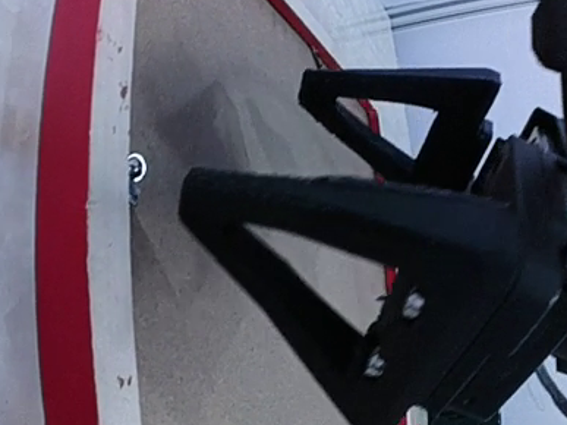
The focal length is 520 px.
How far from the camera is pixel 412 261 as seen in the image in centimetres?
9.9

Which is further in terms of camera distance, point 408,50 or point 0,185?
point 408,50

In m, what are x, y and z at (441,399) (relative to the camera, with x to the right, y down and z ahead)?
(0.036, 0.043, 0.110)

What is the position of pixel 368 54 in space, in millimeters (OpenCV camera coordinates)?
(90, -170, 536)

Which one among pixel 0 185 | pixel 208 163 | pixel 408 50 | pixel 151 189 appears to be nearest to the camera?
pixel 0 185

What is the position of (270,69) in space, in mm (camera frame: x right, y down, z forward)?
(-7, -70, 249)

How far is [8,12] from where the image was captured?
0.396 ft

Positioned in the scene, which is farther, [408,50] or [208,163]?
[408,50]

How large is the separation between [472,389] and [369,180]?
0.206 ft

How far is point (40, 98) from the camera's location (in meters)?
0.13

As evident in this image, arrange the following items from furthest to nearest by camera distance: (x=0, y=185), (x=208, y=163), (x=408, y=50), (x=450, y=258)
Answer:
(x=408, y=50), (x=208, y=163), (x=0, y=185), (x=450, y=258)

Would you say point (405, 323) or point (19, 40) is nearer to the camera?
point (405, 323)

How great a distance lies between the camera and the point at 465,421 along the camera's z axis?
54.7 centimetres

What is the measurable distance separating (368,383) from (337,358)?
1.1 centimetres

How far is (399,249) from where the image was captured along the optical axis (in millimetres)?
100

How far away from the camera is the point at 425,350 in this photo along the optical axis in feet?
0.34

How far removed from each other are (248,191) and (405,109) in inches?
25.56

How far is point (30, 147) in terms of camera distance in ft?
0.41

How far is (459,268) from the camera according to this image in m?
0.09

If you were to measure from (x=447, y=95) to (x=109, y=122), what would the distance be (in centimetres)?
12.5

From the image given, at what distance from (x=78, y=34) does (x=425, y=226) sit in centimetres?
10.5

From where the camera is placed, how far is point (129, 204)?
14.2 cm

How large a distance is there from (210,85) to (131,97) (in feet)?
0.16
